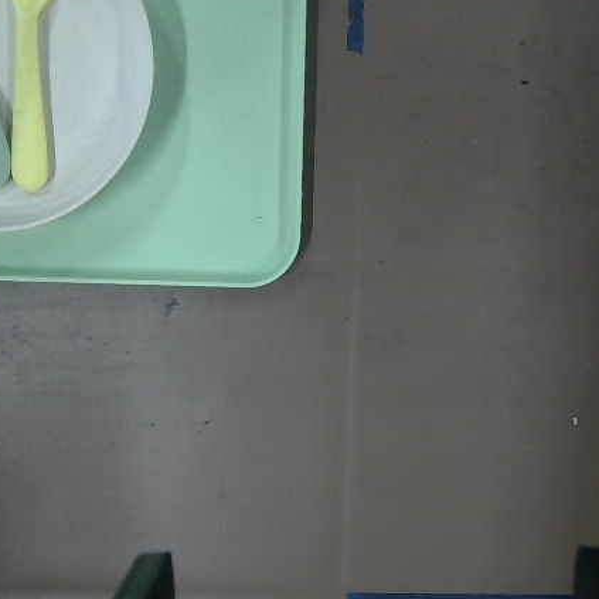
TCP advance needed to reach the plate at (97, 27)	26.4 cm
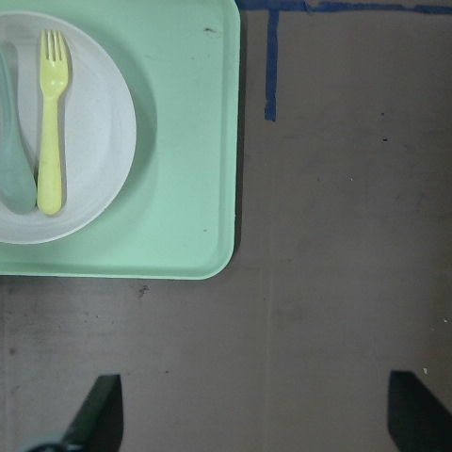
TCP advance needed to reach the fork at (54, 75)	24.4 cm
